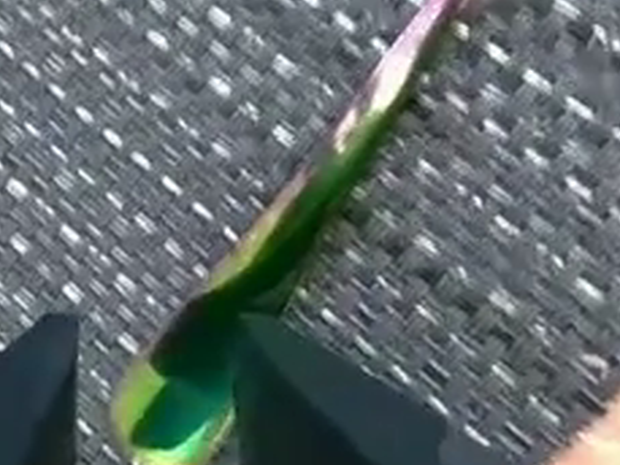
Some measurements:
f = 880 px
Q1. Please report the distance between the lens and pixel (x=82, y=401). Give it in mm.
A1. 129 millimeters

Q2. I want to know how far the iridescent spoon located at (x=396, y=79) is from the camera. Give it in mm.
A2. 114 millimeters

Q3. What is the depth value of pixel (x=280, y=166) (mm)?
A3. 119 millimeters

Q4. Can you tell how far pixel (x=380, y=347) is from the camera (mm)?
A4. 119 millimeters

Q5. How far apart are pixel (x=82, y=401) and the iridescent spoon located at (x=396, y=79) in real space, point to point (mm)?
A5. 65 millimeters

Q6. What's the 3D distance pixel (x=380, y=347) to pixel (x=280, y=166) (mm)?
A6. 27 millimeters

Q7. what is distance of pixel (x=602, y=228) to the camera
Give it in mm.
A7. 112 millimeters

